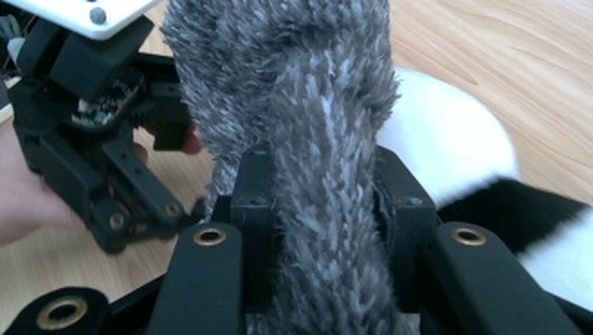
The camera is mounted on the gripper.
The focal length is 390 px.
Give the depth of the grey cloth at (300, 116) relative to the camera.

It's roughly 0.081 metres from the lens.

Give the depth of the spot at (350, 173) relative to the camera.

It's roughly 0.077 metres from the lens.

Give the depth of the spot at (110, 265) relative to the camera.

It's roughly 0.273 metres from the lens.

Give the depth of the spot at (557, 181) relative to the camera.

It's roughly 0.254 metres from the lens.

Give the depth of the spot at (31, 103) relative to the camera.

It's roughly 0.161 metres from the lens.

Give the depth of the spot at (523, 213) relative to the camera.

It's roughly 0.139 metres from the lens.

